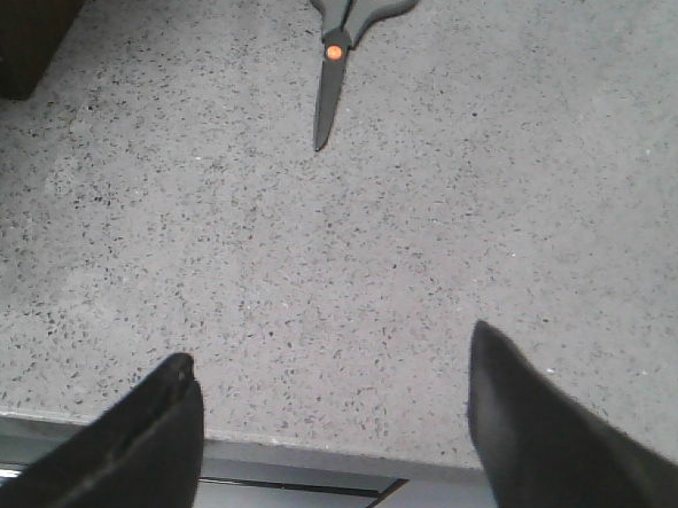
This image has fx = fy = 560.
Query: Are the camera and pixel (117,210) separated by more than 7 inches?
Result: Yes
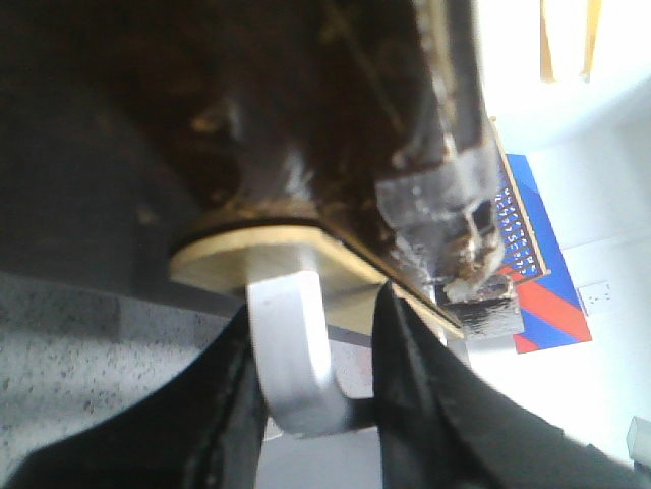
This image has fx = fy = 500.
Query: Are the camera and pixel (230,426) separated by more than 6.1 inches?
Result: No
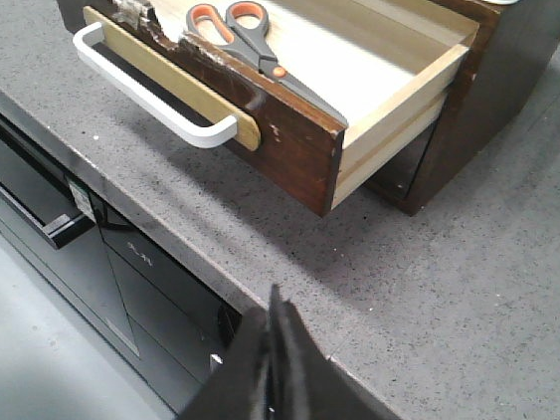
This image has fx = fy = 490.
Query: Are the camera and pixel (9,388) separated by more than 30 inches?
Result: Yes
